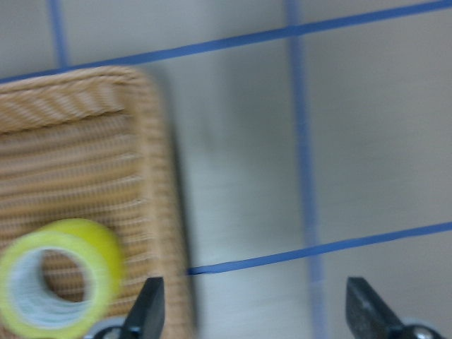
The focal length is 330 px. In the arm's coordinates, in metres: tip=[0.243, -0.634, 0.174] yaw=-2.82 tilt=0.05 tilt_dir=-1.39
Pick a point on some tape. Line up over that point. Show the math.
Tape: at (33, 312)
Where the gripper would land: (240, 214)
Gap right in the picture: about -0.198 m
Gap up in the picture: about -0.082 m
Picture right, in the arm's axes = (cos(yaw), sin(yaw)) = (cos(-2.82), sin(-2.82)) = (-0.949, -0.316)
Picture up, in the arm's axes = (-sin(yaw), cos(yaw)) = (0.316, -0.949)
Move = gap right * picture right + gap up * picture up = -0.198 * (-0.949, -0.316) + (-0.082) * (0.316, -0.949) = (0.162, 0.140) m
Goal = tip + move = (0.243, -0.634) + (0.162, 0.140) = (0.405, -0.494) m
Length of the move = sqrt(0.162^2 + 0.140^2) = 0.214 m
Already lined up (within 0.02 m)? 0.214 >= 0.02, so no
